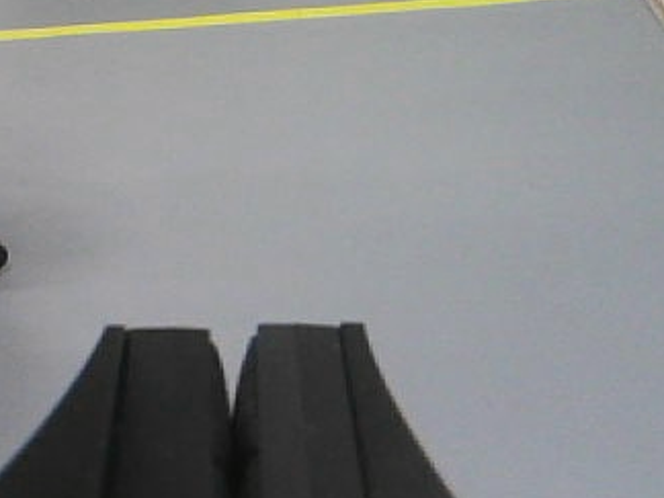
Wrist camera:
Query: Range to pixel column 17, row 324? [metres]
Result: ~1.500 m.
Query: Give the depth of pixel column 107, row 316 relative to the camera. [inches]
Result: ~59.1 in.
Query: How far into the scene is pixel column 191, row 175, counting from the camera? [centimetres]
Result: ~179.8 cm.
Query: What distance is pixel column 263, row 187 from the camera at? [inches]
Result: ~69.0 in.
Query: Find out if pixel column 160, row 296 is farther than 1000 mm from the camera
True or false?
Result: True.
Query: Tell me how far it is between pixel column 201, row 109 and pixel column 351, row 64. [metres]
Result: ~0.336 m.
